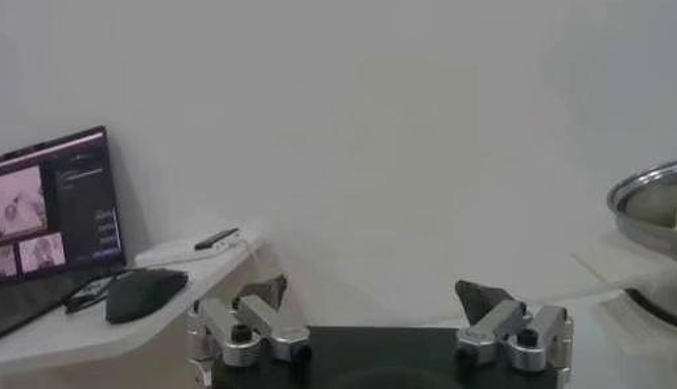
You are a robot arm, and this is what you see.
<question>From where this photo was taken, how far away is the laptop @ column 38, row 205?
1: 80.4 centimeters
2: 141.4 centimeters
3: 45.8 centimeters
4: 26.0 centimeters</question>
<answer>1: 80.4 centimeters</answer>
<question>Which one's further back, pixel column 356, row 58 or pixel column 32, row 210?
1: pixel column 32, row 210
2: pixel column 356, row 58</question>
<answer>1: pixel column 32, row 210</answer>
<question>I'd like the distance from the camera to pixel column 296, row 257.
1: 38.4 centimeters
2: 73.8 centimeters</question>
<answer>2: 73.8 centimeters</answer>
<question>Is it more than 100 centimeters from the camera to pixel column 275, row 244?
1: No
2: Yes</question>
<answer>1: No</answer>
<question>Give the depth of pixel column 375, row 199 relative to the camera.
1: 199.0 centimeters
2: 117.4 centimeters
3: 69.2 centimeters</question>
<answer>3: 69.2 centimeters</answer>
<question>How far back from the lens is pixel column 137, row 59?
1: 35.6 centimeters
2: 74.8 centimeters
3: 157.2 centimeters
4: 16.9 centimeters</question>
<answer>2: 74.8 centimeters</answer>
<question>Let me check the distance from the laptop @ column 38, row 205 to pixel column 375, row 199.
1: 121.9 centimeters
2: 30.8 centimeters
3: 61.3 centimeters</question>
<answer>3: 61.3 centimeters</answer>
